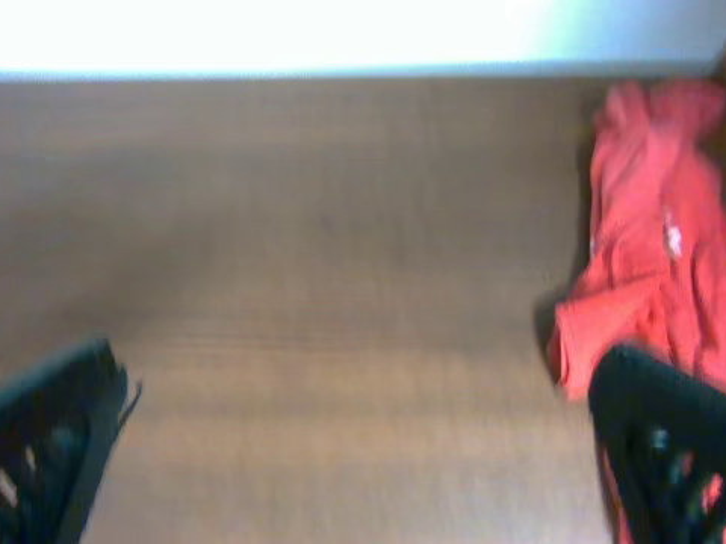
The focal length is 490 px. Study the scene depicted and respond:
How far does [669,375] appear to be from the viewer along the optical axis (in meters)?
0.080

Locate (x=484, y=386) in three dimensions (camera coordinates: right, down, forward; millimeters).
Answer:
(113, 106, 459)

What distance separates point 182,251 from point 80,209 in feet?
0.452

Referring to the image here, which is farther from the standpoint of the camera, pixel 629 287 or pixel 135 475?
pixel 629 287

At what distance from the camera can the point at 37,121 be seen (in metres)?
0.621

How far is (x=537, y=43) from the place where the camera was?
66.3cm

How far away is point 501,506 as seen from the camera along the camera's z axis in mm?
407

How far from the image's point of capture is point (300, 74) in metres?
0.679

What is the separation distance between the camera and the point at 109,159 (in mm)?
591

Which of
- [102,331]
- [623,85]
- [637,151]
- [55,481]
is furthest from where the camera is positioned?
[623,85]

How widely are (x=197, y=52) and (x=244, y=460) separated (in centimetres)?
52.4

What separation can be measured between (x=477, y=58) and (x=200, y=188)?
41.4 centimetres

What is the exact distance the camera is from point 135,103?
64.2 centimetres

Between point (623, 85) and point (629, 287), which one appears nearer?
point (629, 287)

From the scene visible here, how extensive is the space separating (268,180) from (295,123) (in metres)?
0.101

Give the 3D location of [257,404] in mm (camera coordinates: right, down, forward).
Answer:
(-95, 120, 444)

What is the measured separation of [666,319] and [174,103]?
62.9 centimetres

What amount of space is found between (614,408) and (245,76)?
687 millimetres

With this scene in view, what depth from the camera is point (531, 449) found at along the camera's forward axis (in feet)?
1.414

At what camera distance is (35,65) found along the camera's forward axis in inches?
25.64

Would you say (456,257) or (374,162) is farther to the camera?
(374,162)

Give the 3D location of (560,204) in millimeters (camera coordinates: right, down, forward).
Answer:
(229, -78, 573)

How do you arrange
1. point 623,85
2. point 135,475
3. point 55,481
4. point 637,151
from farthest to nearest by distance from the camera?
point 623,85 > point 637,151 > point 135,475 > point 55,481
